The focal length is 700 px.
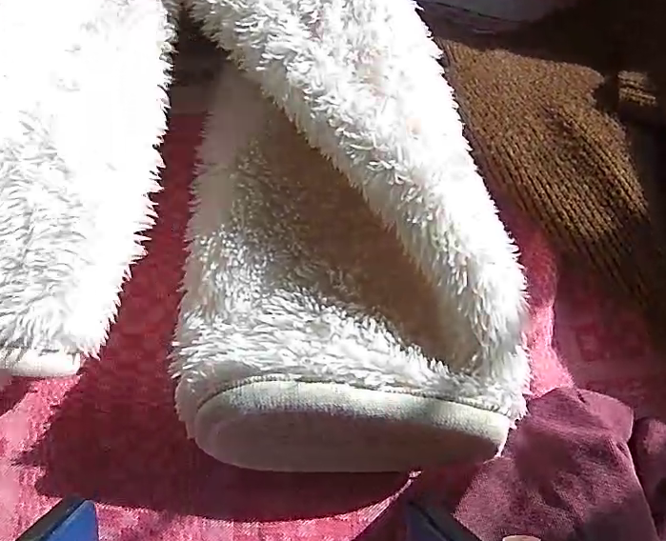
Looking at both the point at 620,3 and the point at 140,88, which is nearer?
the point at 140,88

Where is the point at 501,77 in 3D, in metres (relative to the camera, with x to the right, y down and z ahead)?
(0.067, -0.077, 0.269)

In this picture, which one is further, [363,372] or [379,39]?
[379,39]

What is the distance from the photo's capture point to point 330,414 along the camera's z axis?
166mm

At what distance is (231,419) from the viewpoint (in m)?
0.168

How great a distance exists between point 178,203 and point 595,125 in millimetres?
161

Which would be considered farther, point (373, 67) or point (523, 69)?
point (523, 69)

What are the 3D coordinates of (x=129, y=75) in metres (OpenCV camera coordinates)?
(-0.060, -0.060, 0.204)

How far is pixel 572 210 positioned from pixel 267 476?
0.470ft

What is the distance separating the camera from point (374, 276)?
18.4cm

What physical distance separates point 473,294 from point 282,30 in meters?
0.099

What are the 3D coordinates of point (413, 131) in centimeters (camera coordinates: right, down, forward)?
(2.3, -3.9, 19.5)

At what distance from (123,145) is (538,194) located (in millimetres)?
144

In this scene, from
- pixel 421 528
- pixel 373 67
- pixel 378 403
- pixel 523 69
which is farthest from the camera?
pixel 523 69

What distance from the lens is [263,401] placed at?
165 mm

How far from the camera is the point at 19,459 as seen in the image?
0.598 feet

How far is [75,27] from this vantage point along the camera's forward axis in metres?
0.204

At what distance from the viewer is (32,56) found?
7.66 inches

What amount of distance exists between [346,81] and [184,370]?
94 mm

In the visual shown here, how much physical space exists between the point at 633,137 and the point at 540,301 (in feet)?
0.280

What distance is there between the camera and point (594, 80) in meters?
0.279

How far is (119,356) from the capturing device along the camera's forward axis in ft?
0.666

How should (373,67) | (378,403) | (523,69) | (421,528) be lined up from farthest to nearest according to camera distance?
1. (523,69)
2. (373,67)
3. (378,403)
4. (421,528)
